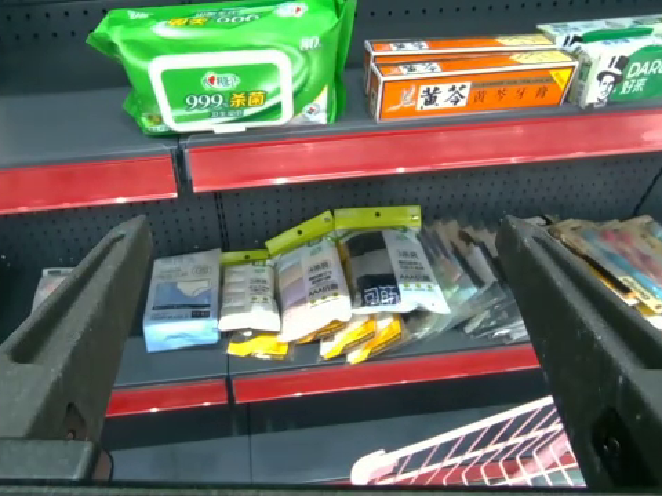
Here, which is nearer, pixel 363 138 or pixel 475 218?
pixel 363 138

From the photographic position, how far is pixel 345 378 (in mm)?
738

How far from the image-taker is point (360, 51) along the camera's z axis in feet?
1.906

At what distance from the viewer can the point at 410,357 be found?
2.446 feet

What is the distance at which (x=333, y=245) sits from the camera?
81.3 cm

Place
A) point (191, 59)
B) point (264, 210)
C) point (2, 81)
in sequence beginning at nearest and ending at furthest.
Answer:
point (191, 59) → point (2, 81) → point (264, 210)

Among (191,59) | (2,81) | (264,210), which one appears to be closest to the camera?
(191,59)

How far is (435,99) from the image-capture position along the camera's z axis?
44.5cm

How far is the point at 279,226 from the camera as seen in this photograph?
0.871m

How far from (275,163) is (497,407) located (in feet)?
3.169

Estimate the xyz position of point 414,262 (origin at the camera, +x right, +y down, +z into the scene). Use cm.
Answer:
(13.6, 2.4, 77.9)

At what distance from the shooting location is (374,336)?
721 mm

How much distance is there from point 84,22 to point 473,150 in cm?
51.0

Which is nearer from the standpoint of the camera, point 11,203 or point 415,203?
point 11,203

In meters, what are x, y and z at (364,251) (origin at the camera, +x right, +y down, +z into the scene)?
(0.054, 0.006, 0.788)

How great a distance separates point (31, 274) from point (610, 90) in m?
0.931

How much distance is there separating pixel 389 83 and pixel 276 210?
0.459 metres

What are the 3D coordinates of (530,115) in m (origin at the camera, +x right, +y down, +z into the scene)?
(0.195, -0.132, 0.473)

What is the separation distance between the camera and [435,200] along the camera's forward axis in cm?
92.1

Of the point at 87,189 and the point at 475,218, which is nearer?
the point at 87,189

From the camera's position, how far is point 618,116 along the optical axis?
1.633 ft

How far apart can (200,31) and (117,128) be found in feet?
0.477

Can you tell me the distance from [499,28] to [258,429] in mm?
917
